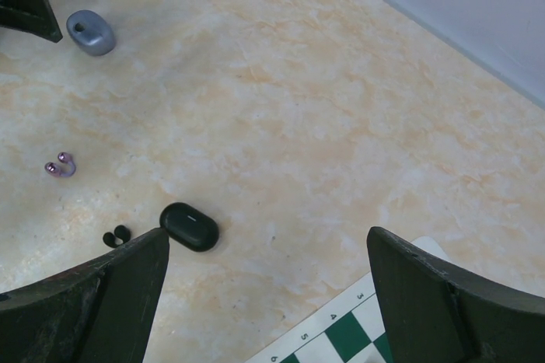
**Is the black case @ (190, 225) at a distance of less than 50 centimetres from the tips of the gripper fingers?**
Yes.

